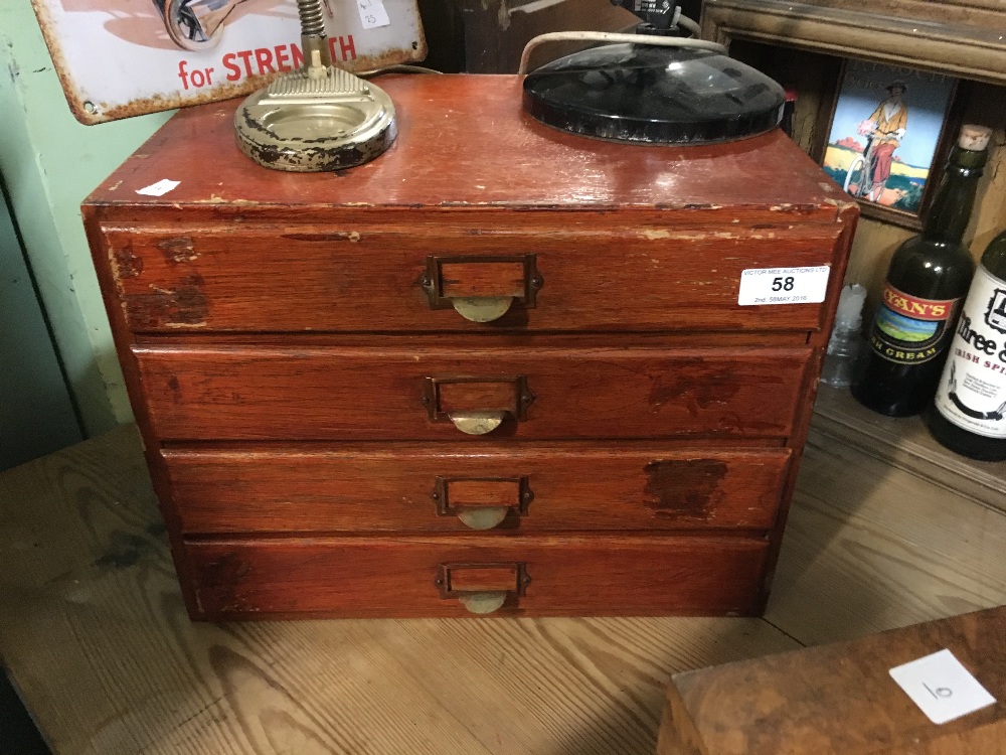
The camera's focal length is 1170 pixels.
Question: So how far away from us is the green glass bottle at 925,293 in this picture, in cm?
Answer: Depth: 96.9 centimetres.

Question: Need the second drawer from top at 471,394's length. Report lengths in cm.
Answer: I'd put the second drawer from top at 471,394 at 41.1 centimetres.

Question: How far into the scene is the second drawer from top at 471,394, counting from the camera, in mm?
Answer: Maybe 730 millimetres.

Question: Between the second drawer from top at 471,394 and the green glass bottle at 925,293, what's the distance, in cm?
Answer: It's about 44.6 centimetres.

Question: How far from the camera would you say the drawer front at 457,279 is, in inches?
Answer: Around 27.0 inches.

